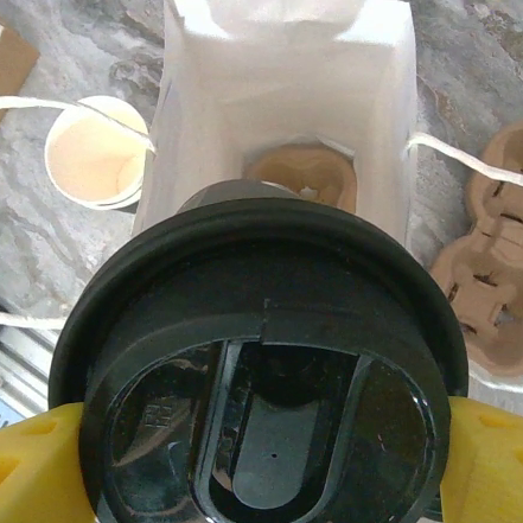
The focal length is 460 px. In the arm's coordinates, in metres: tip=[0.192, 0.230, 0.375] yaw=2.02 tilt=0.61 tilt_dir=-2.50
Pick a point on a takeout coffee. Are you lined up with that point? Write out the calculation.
Takeout coffee: at (260, 312)
Spot straight below the gripper: (266, 427)
Error right in the picture ≈ 0.002 m
Error up in the picture ≈ 0.022 m
Picture right, in the arm's axes = (cos(yaw), sin(yaw)) = (cos(2.02), sin(2.02)) = (-0.434, 0.901)
Picture up, in the arm's axes = (-sin(yaw), cos(yaw)) = (-0.901, -0.434)
Move = error right * picture right + error up * picture up = 0.002 * (-0.434, 0.901) + 0.022 * (-0.901, -0.434) = (-0.021, -0.008) m
Goal = tip + move = (0.192, 0.230) + (-0.021, -0.008) = (0.171, 0.222) m
Distance to move = sqrt((-0.021)^2 + (-0.008)^2) = 0.022 m
Lined up (within 0.02 m)? 0.022 >= 0.02, so no
